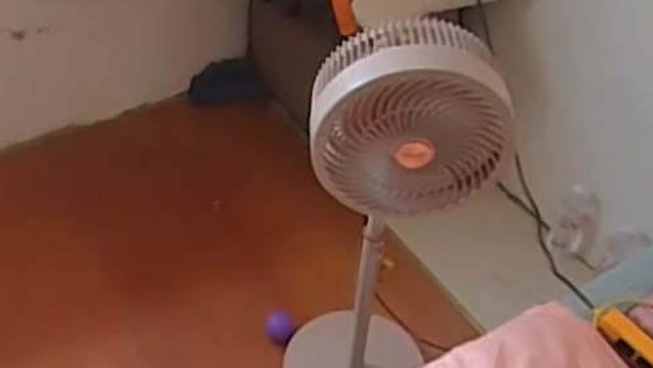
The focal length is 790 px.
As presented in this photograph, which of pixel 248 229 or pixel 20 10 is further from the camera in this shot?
pixel 248 229

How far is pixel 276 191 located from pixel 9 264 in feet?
2.568

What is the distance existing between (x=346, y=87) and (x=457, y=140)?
0.179 meters

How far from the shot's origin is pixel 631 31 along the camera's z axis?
5.919 ft

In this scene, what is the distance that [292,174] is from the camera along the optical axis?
2330 mm

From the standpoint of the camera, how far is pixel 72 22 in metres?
2.184

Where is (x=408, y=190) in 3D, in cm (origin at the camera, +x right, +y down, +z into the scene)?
(12.3, 1.0, 119.3)

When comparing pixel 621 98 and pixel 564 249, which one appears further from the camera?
pixel 564 249

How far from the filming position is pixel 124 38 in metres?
2.286

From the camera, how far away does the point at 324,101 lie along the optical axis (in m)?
1.114

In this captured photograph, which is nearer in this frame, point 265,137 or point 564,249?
point 564,249

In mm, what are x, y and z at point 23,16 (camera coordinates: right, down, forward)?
(-807, -447, 2086)

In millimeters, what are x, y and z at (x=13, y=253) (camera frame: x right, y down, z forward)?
(-774, 172, 1920)

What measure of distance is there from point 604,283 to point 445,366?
37.4 cm

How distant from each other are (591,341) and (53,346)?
3.745 feet

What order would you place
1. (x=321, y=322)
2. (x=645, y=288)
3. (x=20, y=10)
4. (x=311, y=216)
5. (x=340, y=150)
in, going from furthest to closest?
(x=311, y=216)
(x=20, y=10)
(x=321, y=322)
(x=645, y=288)
(x=340, y=150)

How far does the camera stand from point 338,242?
2.233 m

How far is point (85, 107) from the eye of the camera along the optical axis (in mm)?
2342

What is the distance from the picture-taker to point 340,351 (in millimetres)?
1775

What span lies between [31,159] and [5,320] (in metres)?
0.673

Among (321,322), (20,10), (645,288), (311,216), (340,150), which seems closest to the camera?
(340,150)

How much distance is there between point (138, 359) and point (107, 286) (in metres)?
0.231

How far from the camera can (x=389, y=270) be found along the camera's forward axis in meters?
2.066
